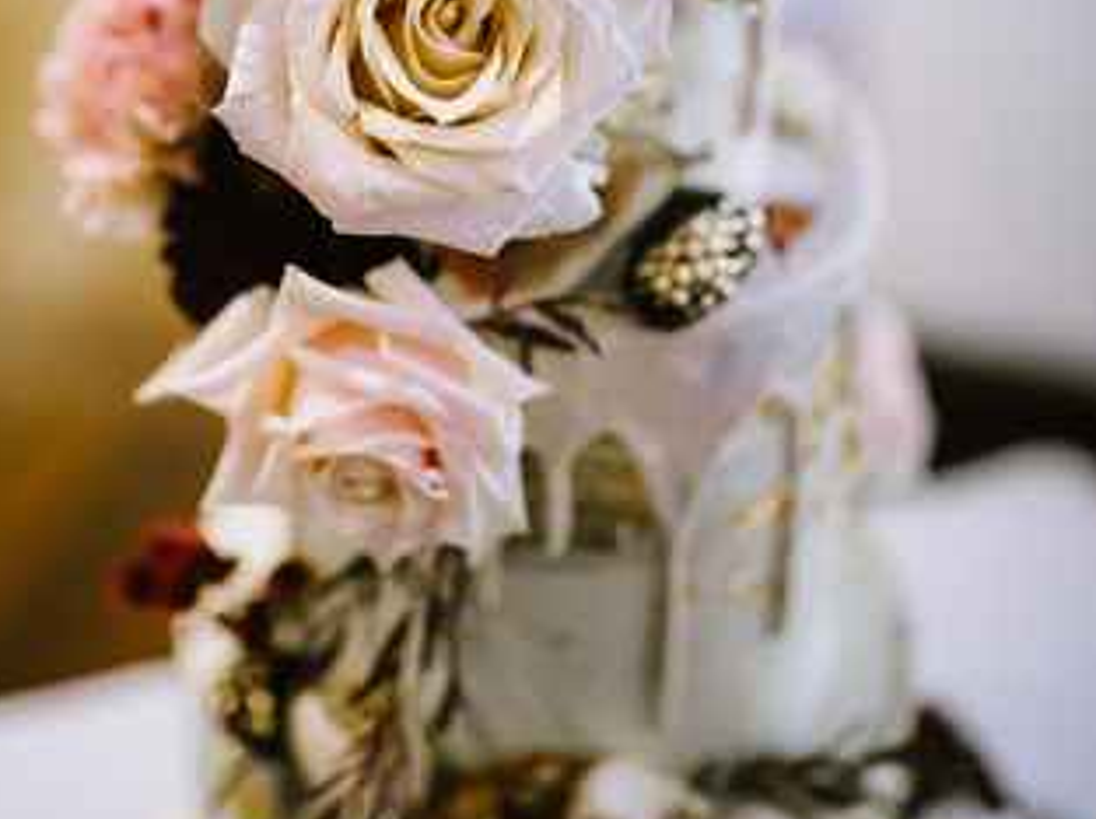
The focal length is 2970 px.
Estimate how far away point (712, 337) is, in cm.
69.8
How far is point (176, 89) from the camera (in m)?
0.695
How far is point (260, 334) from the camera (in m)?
0.634
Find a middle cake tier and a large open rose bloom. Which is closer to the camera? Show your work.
Middle cake tier: at (705, 519), depth: about 73.1 cm
Large open rose bloom: at (432, 68), depth: about 60.2 cm
Depths: 60.2 < 73.1
Closer to the camera: large open rose bloom
